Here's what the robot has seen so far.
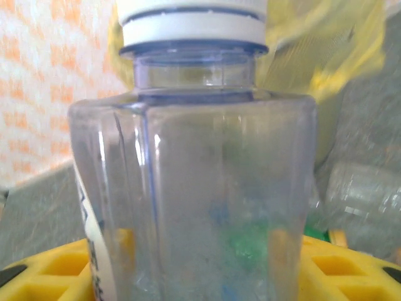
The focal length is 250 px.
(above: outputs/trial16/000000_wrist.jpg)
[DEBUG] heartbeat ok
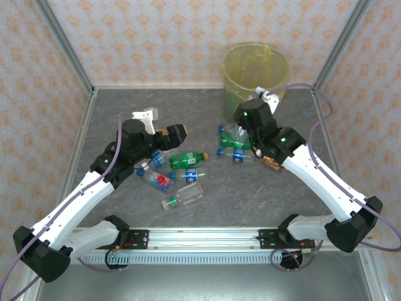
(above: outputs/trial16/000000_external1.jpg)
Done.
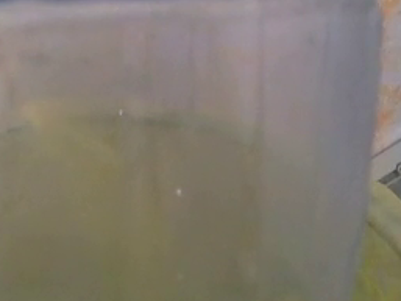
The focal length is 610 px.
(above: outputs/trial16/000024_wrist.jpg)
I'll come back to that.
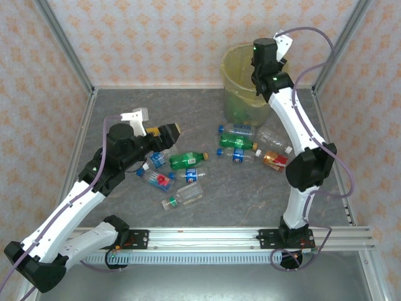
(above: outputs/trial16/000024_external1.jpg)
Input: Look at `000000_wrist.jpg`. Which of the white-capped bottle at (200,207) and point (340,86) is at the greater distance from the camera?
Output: Point (340,86).
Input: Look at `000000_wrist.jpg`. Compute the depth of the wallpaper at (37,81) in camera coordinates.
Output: 50.5 cm.
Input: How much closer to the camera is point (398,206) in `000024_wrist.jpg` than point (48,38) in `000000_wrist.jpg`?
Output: 24.1 cm.
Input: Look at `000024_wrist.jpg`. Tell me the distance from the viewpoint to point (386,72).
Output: 53.9 cm.
